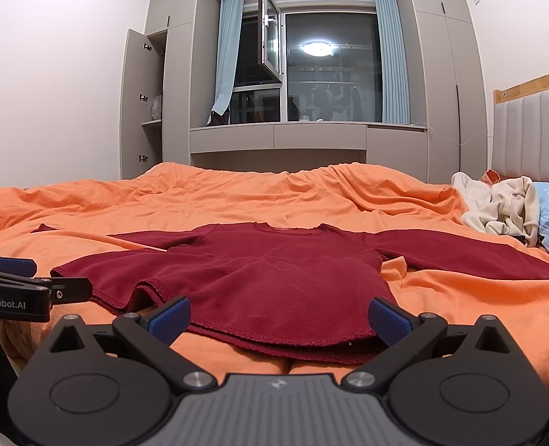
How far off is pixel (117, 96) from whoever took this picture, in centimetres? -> 185.2
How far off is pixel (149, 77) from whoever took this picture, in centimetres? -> 217.4
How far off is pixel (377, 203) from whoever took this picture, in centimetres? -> 94.0
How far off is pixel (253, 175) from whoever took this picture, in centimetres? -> 133.4
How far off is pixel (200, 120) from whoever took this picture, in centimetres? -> 222.6
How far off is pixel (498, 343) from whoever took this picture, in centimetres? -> 6.1
